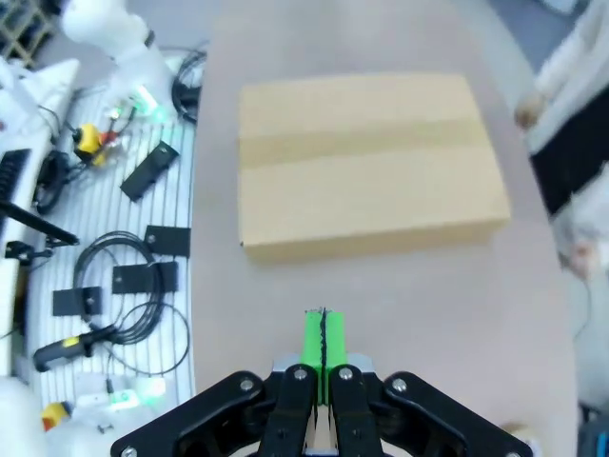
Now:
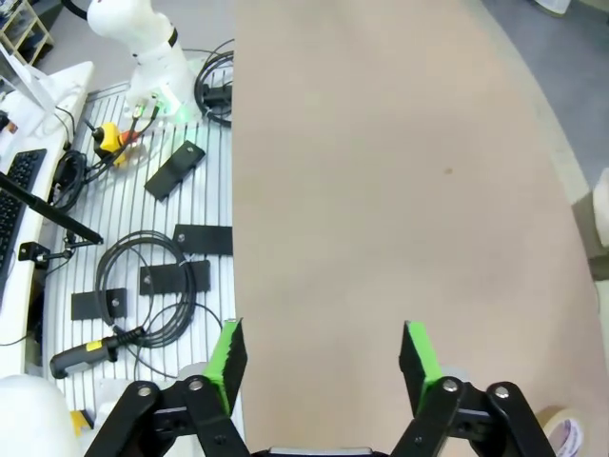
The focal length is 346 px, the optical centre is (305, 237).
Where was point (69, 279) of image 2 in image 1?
[51, 276]
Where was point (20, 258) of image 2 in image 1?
[6, 256]
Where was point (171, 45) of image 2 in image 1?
[148, 46]
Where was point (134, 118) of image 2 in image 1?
[112, 119]
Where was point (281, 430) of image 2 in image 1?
hidden
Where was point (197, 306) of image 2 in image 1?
[165, 305]
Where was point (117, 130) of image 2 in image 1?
[96, 131]
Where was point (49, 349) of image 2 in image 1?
[32, 344]
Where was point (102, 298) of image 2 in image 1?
[79, 296]
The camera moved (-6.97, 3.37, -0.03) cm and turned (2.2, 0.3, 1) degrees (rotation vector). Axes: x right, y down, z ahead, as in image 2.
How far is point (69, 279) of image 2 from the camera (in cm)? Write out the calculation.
Match in image 1: (51, 276)
Lens distortion: too large to triangulate
Estimated depth ≈ 66.0 cm
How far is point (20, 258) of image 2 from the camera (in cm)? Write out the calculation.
Match in image 1: (6, 256)
Lens distortion: too large to triangulate
Estimated depth ≈ 60.8 cm
